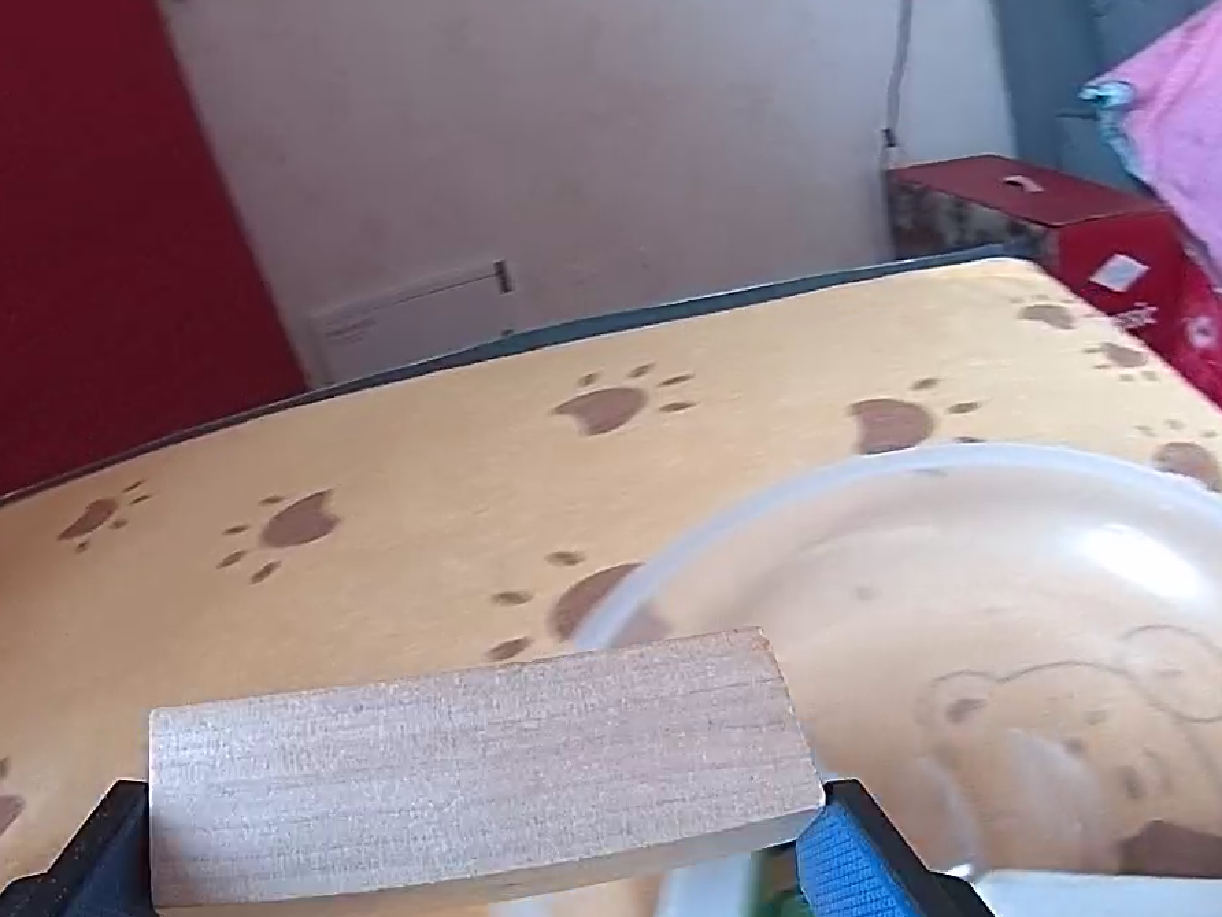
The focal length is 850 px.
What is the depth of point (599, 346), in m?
0.434
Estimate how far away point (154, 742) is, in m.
0.108
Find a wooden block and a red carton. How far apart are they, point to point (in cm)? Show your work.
Wooden block: pixel (643, 760), depth ≈ 10.8 cm
Red carton: pixel (1107, 246), depth ≈ 92.8 cm
Offset in the image plane ≈ 99.2 cm
Depth offset = 92.8 − 10.8 = 82.0 cm
Straight-line distance = √(offset in the image plane² + depth offset²) = √(99.2² + 82.0²) = 128.7 cm
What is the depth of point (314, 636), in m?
0.302
